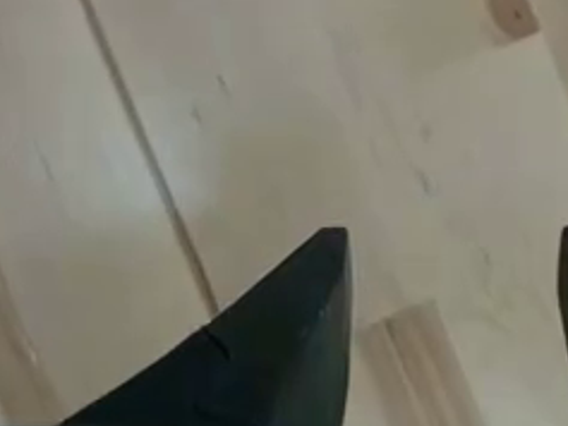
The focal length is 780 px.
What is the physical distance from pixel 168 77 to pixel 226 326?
0.305 feet

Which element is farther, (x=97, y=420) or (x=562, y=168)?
(x=562, y=168)

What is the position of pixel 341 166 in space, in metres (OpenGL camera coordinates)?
(0.012, 0.010, -0.163)

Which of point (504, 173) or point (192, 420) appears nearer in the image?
point (192, 420)

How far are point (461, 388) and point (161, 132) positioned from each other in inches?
3.22

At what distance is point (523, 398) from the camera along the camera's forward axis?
164 millimetres

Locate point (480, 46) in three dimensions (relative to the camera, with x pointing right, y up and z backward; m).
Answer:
(0.042, 0.036, -0.161)

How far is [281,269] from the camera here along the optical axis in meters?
0.095

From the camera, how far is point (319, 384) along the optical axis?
0.084 meters

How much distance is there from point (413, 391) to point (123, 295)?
0.205ft

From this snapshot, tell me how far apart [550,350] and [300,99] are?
7.5cm

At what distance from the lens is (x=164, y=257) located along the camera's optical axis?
0.164 m

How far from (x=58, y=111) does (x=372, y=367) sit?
0.082 metres

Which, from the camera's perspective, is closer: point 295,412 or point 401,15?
point 295,412

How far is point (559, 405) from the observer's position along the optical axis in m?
0.164

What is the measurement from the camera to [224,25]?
162 mm

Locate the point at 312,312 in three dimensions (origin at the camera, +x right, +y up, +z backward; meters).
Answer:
(0.003, -0.010, -0.082)

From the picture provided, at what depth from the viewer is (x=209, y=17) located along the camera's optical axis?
0.162 meters

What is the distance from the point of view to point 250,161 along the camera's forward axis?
0.163m

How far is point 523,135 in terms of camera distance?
162mm
